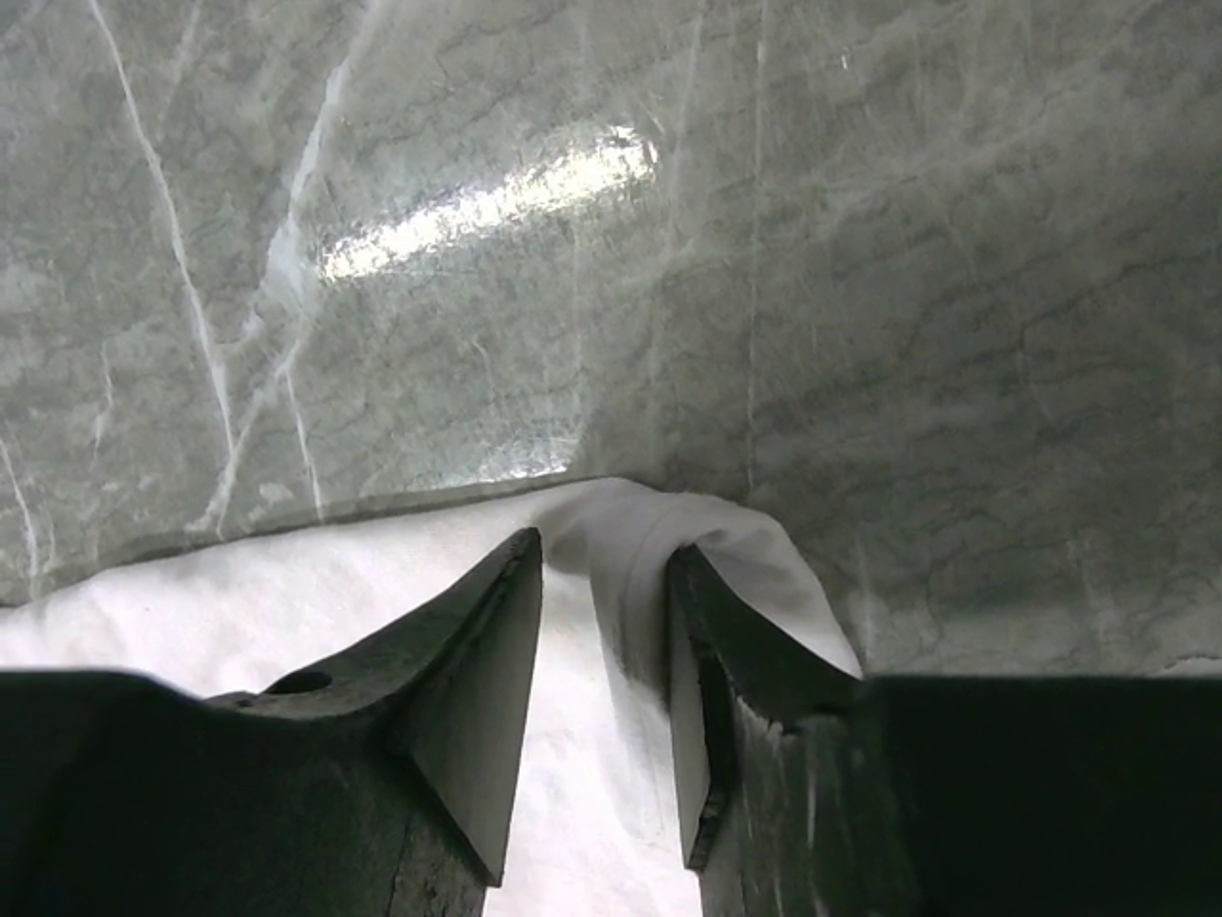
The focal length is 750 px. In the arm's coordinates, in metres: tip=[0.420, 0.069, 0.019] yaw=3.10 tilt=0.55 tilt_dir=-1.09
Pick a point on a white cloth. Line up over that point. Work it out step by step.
White cloth: pixel (222, 619)
Where the gripper would land: (599, 547)
Offset right in the picture ≈ -0.099 m
Offset up in the picture ≈ -0.035 m
Picture right, in the arm's axes = (cos(yaw), sin(yaw)) = (cos(3.10), sin(3.10)) = (-0.999, 0.042)
Picture up, in the arm's axes = (-sin(yaw), cos(yaw)) = (-0.042, -0.999)
Move = offset right × picture right + offset up × picture up = -0.099 × (-0.999, 0.042) + (-0.035) × (-0.042, -0.999) = (0.100, 0.031) m
Target = tip + move = (0.420, 0.069) + (0.100, 0.031) = (0.520, 0.100) m
Distance to move = √(0.100² + 0.031²) = 0.105 m
Already lined up (within 0.02 m)? 0.105 ≥ 0.02, so no
